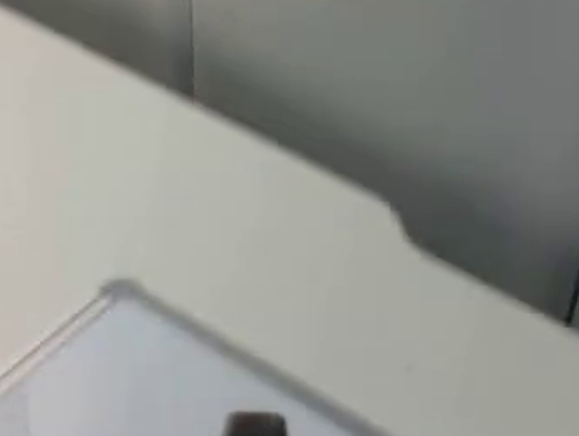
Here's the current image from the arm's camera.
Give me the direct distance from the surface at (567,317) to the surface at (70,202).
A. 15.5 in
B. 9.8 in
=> A.
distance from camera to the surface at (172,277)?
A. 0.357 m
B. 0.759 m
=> B.
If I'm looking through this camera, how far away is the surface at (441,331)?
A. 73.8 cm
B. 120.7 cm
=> A.
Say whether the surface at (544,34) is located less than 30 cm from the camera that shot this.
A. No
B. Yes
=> A.
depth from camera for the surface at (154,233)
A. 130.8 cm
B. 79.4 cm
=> B.
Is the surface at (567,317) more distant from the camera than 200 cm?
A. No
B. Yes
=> A.
